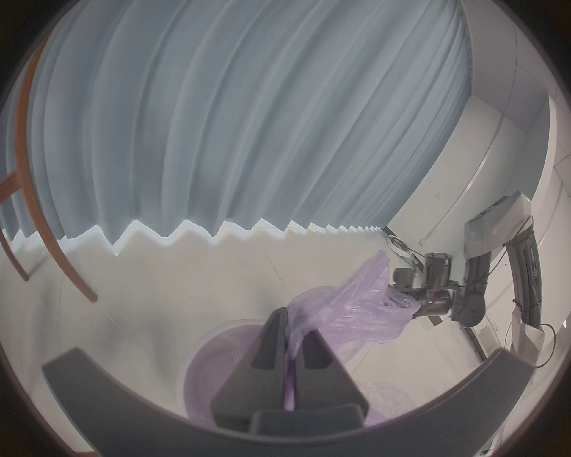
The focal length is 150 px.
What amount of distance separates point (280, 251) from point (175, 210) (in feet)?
1.66

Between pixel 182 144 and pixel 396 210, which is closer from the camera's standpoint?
pixel 182 144

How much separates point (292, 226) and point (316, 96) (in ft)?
2.42

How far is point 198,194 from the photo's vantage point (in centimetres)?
51.8

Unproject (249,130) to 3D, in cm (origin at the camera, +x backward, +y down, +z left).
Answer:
(-38.7, -27.9, 10.4)

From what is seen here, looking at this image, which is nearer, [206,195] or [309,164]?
[206,195]

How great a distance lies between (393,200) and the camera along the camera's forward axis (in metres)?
1.56

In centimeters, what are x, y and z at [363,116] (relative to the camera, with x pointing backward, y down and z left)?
(-62.8, -57.7, -39.6)

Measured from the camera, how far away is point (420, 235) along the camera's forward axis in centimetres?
177.7

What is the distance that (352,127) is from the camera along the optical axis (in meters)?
0.67

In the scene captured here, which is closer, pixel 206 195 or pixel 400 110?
pixel 206 195

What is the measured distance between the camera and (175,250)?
0.49m

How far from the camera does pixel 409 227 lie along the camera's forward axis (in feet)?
6.19

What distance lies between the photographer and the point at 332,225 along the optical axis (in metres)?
1.22

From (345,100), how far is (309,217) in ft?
2.17

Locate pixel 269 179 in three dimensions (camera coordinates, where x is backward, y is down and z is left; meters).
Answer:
(-0.580, -0.191, 0.063)

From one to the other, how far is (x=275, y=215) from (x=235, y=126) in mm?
496

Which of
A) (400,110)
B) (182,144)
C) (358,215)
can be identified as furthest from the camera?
(358,215)

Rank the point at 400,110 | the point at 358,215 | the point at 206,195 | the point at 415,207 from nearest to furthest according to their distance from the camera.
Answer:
the point at 206,195
the point at 400,110
the point at 358,215
the point at 415,207

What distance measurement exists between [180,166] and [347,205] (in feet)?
3.46

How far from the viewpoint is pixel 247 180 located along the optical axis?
23.38 inches

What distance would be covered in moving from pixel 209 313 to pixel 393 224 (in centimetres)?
252.0

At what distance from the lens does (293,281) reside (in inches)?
26.02
